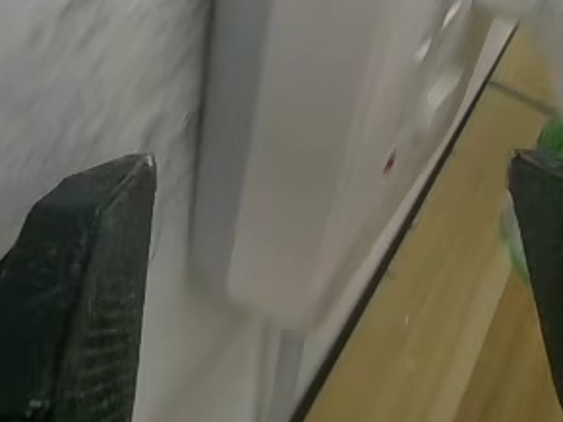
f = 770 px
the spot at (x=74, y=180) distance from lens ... 80 millimetres.
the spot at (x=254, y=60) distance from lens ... 106 millimetres.
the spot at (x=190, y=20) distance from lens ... 108 millimetres.
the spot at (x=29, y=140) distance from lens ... 90 millimetres.
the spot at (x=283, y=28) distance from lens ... 100 millimetres.
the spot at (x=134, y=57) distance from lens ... 100 millimetres.
